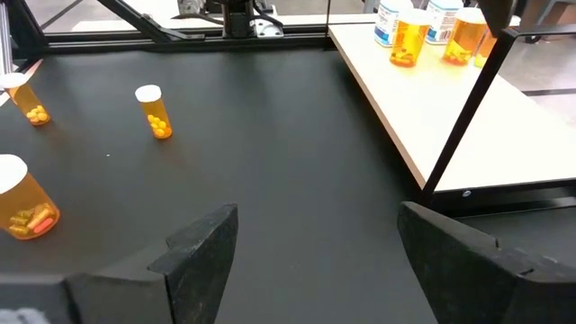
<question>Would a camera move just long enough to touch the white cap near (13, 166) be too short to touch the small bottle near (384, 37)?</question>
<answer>yes</answer>
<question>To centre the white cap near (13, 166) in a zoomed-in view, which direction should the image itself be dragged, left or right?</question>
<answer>right</answer>
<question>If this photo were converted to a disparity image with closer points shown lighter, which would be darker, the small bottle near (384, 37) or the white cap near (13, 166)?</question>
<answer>the small bottle</answer>
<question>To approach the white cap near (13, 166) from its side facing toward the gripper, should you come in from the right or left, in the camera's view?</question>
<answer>right</answer>
